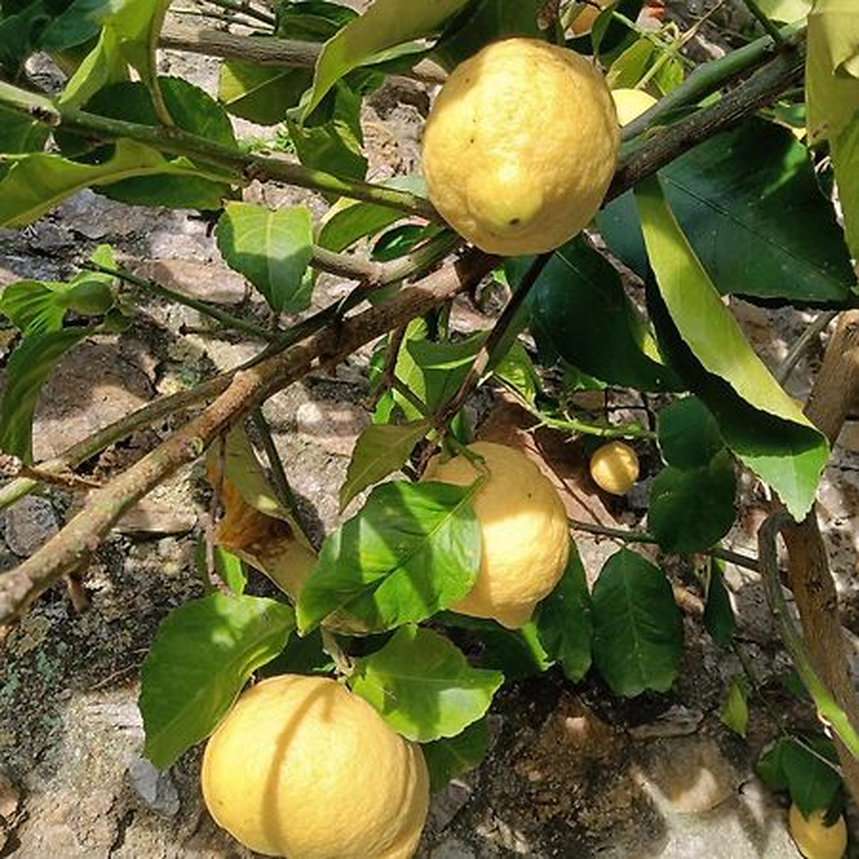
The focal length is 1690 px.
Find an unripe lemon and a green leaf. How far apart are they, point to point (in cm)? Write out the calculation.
Unripe lemon: pixel (314, 775), depth ≈ 60.4 cm
Green leaf: pixel (724, 348), depth ≈ 57.3 cm
Offset in the image plane ≈ 20.7 cm
Depth offset = 60.4 − 57.3 = 3.1 cm
Total distance = √(offset in the image plane² + depth offset²) = √(20.7² + 3.1²) = 20.9 cm
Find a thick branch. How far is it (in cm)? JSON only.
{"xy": [268, 52], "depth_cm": 69.8}
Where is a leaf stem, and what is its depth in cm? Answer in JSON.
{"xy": [184, 300], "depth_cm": 66.7}
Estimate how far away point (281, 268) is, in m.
0.64
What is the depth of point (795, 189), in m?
0.63
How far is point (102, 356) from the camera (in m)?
0.88
